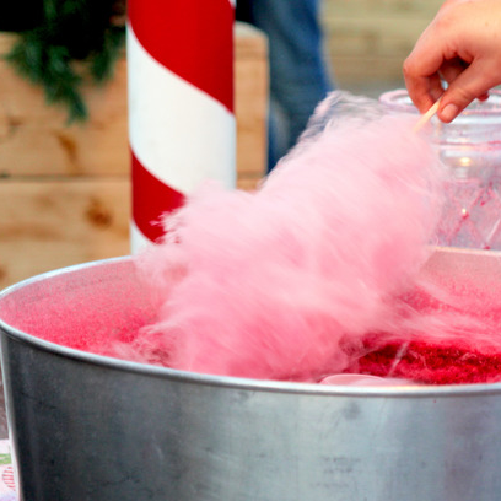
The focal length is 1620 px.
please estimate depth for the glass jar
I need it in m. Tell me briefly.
Close to 2.06 m.
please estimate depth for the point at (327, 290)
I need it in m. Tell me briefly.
Close to 1.48 m.
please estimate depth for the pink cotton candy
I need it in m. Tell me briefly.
Close to 1.47 m.
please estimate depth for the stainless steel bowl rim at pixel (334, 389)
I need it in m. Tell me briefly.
Close to 1.31 m.
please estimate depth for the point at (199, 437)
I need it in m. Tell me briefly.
Close to 1.34 m.
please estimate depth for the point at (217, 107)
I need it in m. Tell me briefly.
Close to 1.96 m.
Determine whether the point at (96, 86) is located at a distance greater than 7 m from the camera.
No
